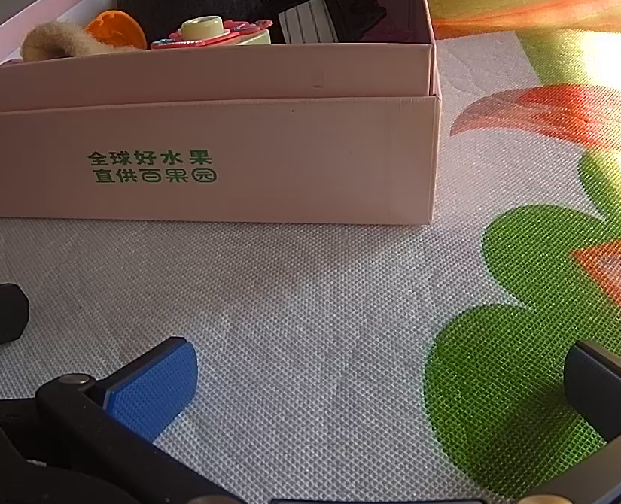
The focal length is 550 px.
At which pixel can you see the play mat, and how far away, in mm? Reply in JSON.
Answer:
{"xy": [342, 307], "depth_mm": 173}

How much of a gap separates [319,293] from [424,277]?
0.112ft

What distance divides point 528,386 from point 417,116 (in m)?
0.09

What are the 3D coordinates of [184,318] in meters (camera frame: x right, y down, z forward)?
(-0.040, 0.021, 0.174)

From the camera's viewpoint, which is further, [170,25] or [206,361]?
[170,25]

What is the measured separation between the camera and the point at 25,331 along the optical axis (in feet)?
0.57

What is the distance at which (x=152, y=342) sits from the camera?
0.551 feet

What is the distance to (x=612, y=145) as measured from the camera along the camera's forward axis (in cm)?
22.3

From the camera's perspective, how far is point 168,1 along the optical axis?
10.65 inches

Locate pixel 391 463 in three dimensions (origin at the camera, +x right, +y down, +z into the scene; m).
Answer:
(0.019, 0.053, 0.133)

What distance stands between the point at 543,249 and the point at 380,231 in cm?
5.8

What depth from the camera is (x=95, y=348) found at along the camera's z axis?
0.550 ft

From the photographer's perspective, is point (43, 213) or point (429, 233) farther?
point (43, 213)

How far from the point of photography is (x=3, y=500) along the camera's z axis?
0.173 ft

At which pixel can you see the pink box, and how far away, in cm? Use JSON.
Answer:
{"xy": [222, 149], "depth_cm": 18.1}

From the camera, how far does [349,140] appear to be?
6.73 inches

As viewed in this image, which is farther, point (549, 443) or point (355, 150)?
point (355, 150)

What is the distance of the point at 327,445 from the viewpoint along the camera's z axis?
0.14 metres

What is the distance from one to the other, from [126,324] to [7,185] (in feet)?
0.29
